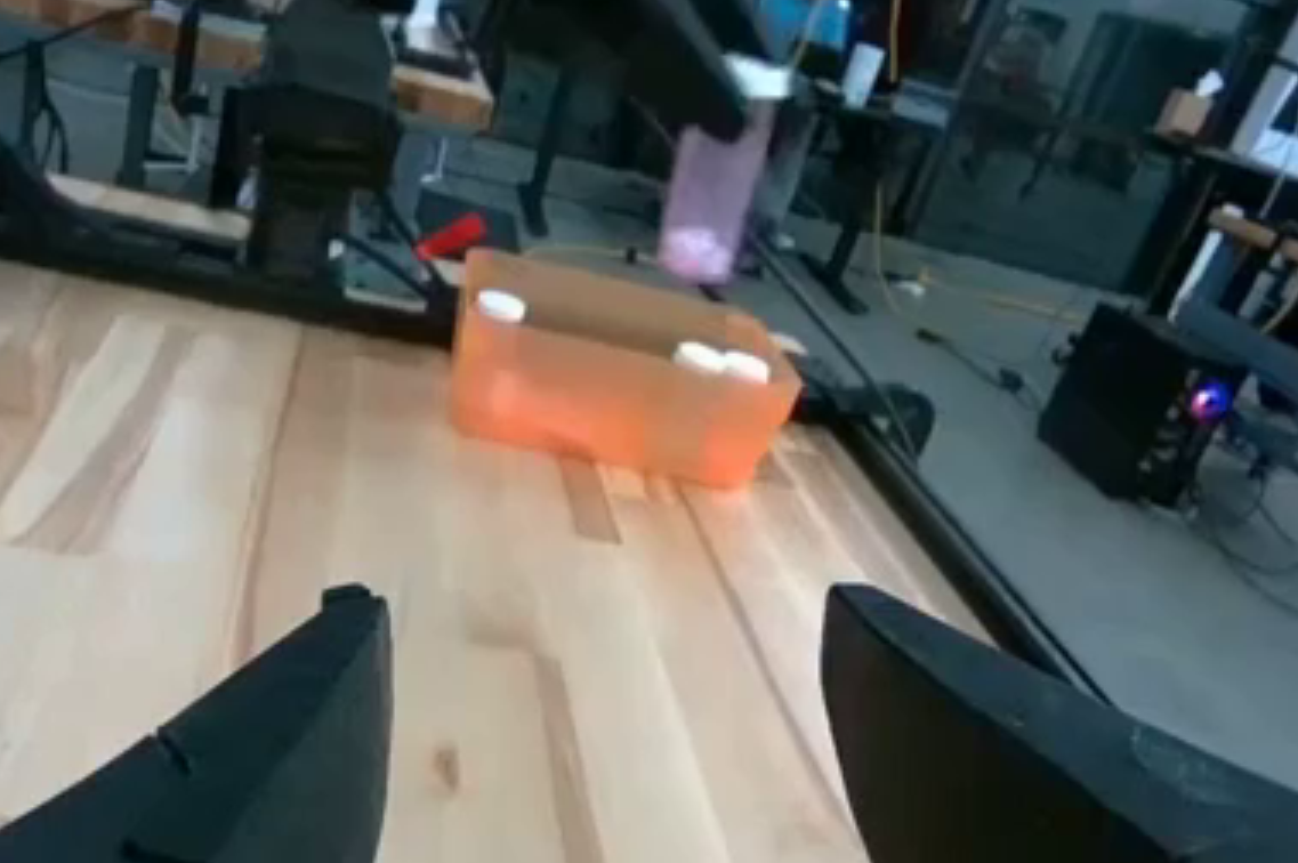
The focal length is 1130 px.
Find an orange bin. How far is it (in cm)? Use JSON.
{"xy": [618, 392], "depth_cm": 57.5}
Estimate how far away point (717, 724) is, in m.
0.419
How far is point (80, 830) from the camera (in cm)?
6.4
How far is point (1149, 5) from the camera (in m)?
4.570
